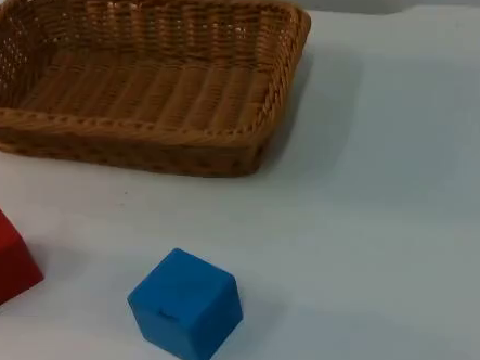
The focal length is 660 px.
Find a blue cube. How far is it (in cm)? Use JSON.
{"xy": [186, 308], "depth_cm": 41.5}
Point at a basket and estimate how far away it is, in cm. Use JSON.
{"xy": [139, 77], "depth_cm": 63.2}
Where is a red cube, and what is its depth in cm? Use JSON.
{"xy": [8, 262], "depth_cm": 46.0}
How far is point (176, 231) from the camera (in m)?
0.52
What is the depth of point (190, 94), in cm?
61.2
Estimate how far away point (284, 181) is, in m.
0.55
